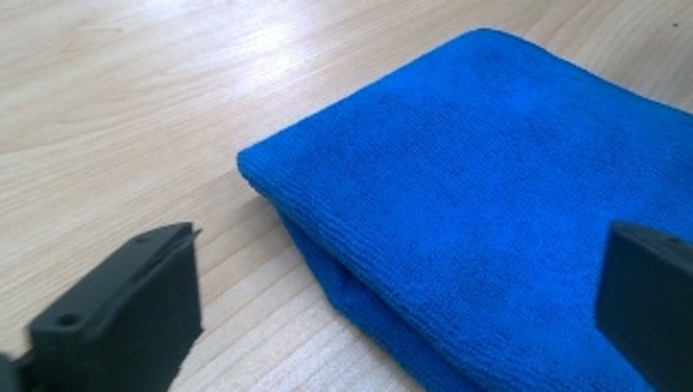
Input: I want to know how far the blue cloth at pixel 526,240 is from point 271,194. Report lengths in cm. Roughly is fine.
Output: From the blue cloth at pixel 526,240 to point 271,194 it is 9 cm.
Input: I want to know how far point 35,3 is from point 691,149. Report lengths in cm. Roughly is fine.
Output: From point 35,3 to point 691,149 it is 34 cm.
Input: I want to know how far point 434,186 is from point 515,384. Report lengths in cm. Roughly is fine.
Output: From point 434,186 to point 515,384 it is 7 cm.
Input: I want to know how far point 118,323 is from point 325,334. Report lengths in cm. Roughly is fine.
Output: From point 118,323 to point 325,334 it is 10 cm.
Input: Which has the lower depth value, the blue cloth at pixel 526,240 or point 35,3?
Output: The blue cloth at pixel 526,240 and point 35,3 differ in depth, and the closer of them is the blue cloth at pixel 526,240.
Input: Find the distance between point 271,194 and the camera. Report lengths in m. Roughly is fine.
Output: Measured from the camera, point 271,194 is 0.16 m away.
